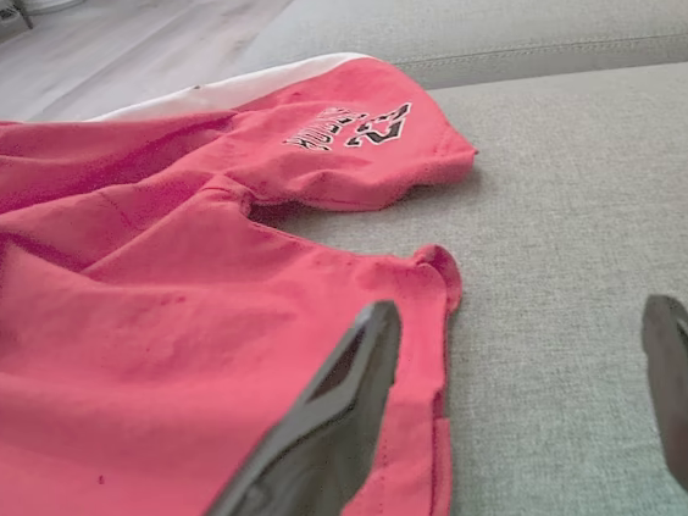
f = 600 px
> does pixel <214, 29> sit closer to the lens than the shorts at <72, 320> does
no
> What depth does the camera see pixel <367, 234> at?
0.251 metres
> Which one's nearer, pixel <625, 417> or pixel <38, 362>?
pixel <625, 417>
> Tell me how far into the scene pixel <637, 404> sits, measured from the camera.
0.156 metres
> Estimate how far the shorts at <72, 320> lies from pixel <661, 151> in the physical scene.
0.244 metres
